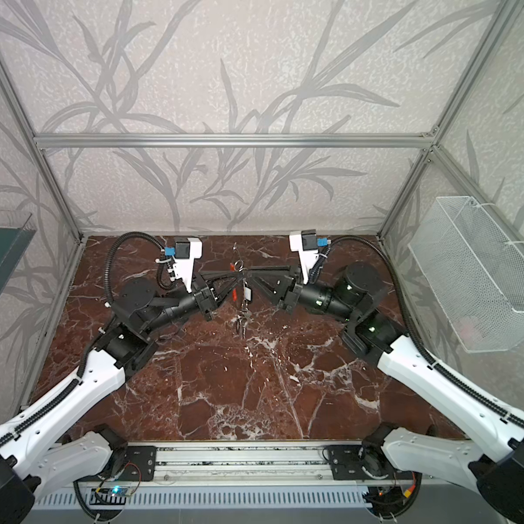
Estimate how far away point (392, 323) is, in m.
0.544
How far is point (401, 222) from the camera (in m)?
1.186
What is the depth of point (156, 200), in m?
1.167
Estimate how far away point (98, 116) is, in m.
0.935
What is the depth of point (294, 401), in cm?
84.7
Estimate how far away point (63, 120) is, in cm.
93.9
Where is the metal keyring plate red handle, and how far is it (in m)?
(239, 269), 0.612 m
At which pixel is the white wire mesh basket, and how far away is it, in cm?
(494, 299), 64.1 cm
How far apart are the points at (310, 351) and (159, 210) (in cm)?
71.9
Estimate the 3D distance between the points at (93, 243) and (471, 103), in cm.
125.6
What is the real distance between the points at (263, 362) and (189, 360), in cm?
21.3
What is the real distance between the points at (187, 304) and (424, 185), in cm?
93.5
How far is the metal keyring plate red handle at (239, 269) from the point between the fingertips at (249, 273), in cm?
2.5
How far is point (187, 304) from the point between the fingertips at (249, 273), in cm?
13.8
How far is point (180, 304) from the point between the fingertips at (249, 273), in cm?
15.0
